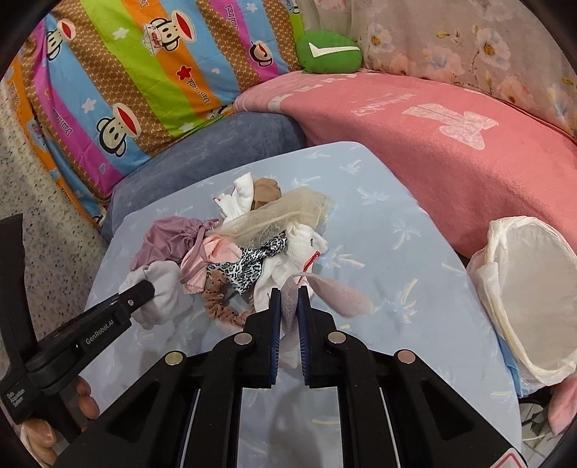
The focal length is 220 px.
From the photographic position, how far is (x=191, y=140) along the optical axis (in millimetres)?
810

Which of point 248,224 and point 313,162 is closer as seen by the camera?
point 248,224

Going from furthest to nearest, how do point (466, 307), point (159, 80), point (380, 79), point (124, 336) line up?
point (380, 79), point (159, 80), point (124, 336), point (466, 307)

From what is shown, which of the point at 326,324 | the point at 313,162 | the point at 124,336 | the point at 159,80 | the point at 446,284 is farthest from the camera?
the point at 159,80

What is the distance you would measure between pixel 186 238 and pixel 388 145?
0.437m

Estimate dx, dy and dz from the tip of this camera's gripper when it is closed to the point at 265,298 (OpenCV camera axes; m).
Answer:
(-0.027, 0.022, 0.096)

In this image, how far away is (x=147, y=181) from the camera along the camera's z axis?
603 millimetres

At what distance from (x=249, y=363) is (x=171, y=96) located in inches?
39.27

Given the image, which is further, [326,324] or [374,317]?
[374,317]

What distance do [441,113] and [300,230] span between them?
0.499 meters

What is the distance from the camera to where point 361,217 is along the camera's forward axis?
0.972 ft

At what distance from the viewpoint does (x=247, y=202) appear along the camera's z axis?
27.7 cm

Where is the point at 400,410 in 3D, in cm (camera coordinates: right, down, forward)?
(3.3, 5.2, 4.7)

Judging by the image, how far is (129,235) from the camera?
0.437 meters

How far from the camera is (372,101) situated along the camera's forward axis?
0.490 metres

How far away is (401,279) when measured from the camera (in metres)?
0.223

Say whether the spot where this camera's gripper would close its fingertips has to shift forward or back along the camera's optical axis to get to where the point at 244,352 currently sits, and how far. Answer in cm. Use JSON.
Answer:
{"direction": "back", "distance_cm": 5.9}

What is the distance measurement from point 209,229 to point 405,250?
0.860ft

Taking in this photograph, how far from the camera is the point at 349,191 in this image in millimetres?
336

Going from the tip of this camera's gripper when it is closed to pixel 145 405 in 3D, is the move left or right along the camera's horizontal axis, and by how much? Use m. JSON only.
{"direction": "left", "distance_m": 0.045}

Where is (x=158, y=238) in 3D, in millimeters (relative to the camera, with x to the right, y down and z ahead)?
(-199, -4, 295)

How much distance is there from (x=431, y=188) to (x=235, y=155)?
0.561 metres

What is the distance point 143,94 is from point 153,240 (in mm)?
753

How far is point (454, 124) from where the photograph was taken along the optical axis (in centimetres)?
34.9

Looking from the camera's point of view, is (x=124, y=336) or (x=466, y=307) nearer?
(x=466, y=307)

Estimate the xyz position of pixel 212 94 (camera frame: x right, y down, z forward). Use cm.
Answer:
(-34.9, -66.2, 80.1)

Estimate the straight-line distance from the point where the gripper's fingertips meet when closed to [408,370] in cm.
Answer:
8.3
